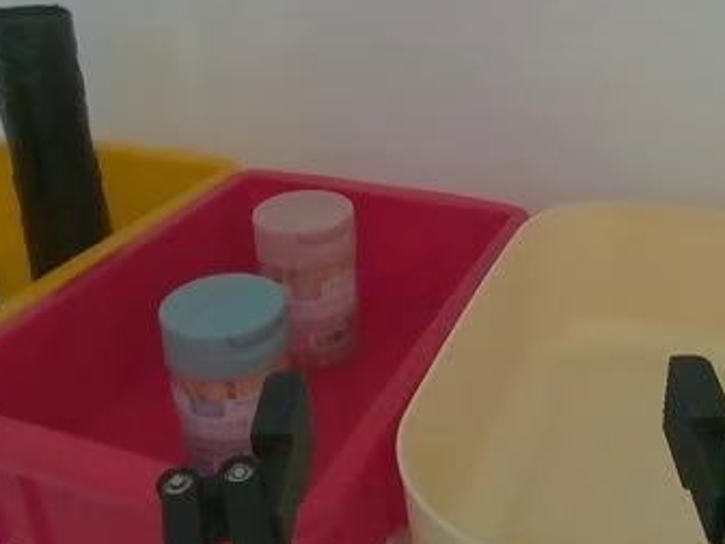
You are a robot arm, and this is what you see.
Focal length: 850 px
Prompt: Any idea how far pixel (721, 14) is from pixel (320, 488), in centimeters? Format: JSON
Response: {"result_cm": 30.6}

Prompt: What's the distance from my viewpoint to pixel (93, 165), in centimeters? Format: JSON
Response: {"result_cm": 48.8}

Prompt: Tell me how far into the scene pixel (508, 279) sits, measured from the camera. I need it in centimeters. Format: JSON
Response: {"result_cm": 38.4}

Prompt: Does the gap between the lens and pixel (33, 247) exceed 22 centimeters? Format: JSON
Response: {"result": true}

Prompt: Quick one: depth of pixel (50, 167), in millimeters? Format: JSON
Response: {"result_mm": 469}

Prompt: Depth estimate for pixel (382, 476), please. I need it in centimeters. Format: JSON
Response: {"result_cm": 29.8}

